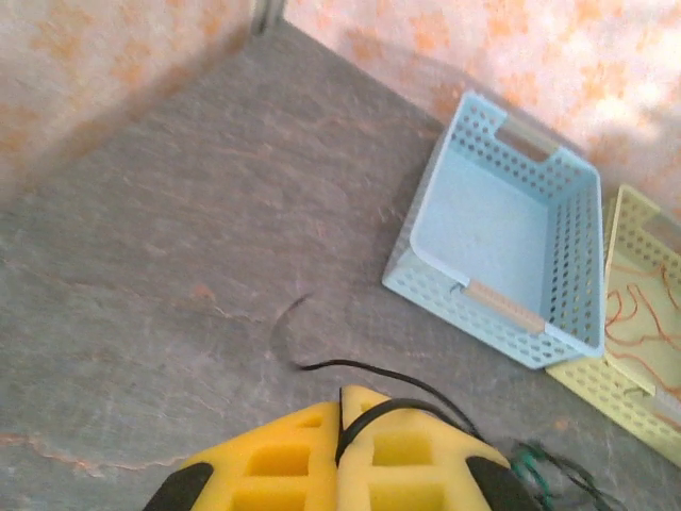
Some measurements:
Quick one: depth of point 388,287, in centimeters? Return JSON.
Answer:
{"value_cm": 43.7}
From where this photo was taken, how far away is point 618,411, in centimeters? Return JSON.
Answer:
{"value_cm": 43.3}
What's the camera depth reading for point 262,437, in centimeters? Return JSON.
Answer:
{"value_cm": 6.9}
